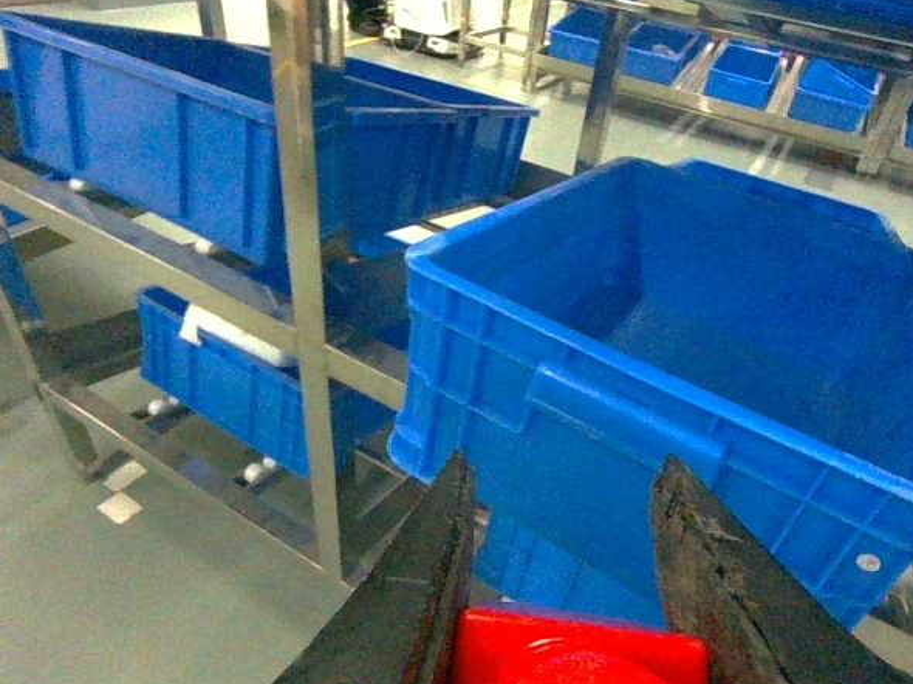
**Question:** How far is the red block at (581,655) from my fingertips?
A: 3 cm
B: 2 cm
C: 8 cm
**Answer:** A

